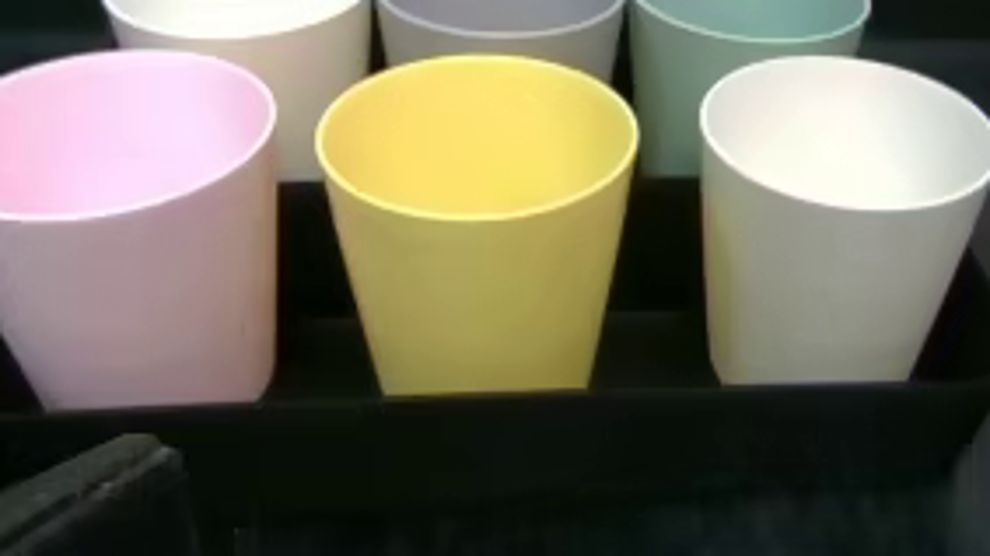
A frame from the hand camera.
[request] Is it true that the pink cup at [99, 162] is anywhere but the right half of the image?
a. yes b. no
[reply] a. yes
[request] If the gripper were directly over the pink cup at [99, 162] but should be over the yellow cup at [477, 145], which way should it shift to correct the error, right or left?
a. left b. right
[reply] b. right
